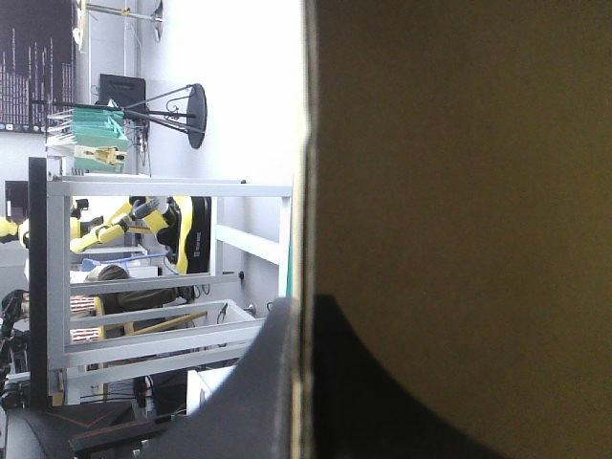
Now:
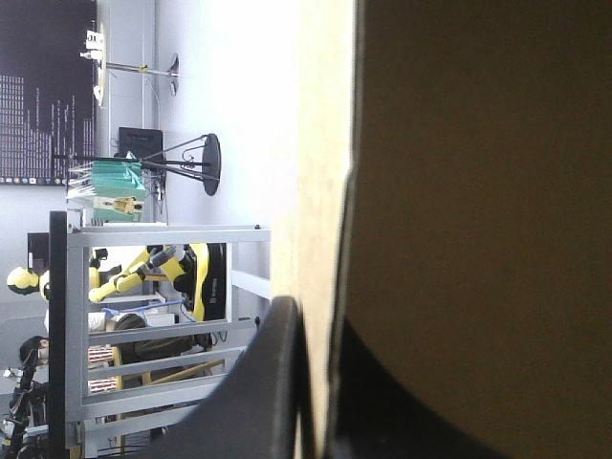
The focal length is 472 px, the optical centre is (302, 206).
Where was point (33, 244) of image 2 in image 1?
[12, 192]
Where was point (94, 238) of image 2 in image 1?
[75, 187]
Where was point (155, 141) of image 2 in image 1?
[138, 89]
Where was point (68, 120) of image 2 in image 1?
[46, 63]
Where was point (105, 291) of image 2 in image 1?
[87, 241]
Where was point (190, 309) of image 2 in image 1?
[174, 262]
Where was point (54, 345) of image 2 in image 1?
[34, 294]
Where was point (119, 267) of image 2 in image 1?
[100, 218]
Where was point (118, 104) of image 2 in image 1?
[98, 49]
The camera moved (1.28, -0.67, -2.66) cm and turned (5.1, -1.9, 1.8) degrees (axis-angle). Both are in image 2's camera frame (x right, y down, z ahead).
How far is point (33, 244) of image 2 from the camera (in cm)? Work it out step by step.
Same point in image 1: (12, 192)
Lens distortion: small
With the camera's turn undone = (12, 192) rotated by (-5.1, 1.9, -1.8) degrees = (33, 243)
Parallax in y = 243 - 244 = -1 px, too small to triangulate
Depth ~ 379.4 cm
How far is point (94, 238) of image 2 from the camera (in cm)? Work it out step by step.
Same point in image 1: (75, 187)
Lens distortion: small
With the camera's turn undone = (75, 187) rotated by (-5.1, 1.9, -1.8) degrees = (94, 236)
Parallax in y = 236 - 238 = -2 px, too small to triangulate
Depth ~ 156.3 cm
